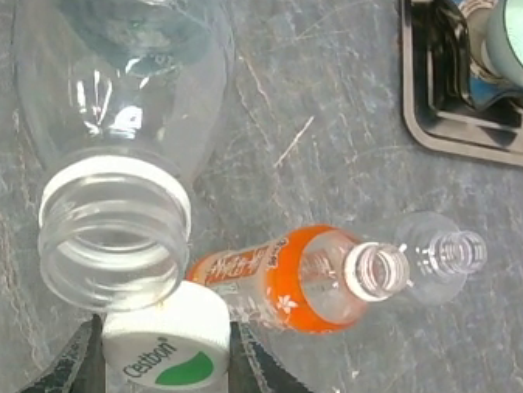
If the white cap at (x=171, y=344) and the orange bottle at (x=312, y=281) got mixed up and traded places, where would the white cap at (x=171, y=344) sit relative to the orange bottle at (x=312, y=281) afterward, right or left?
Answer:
right
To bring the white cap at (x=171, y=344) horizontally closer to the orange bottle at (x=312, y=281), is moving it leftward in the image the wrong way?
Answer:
yes
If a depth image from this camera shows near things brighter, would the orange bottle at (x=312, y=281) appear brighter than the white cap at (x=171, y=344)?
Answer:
no
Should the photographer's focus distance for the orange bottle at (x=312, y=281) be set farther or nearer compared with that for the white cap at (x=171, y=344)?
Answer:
farther
